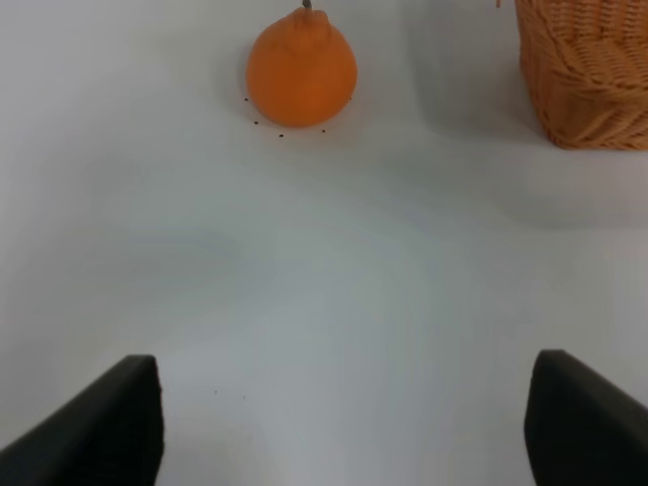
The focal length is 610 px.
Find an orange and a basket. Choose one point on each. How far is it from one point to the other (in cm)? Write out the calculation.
Orange: at (302, 72), depth ≈ 43.9 cm
Basket: at (583, 76), depth ≈ 39.7 cm
Offset in the image plane ≈ 18.3 cm
Depth offset = 43.9 − 39.7 = 4.2 cm
Straight-line distance = √(offset in the image plane² + depth offset²) = √(18.3² + 4.2²) = 18.8 cm
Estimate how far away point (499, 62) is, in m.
0.525
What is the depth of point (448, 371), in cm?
37.8
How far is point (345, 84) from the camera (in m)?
0.456
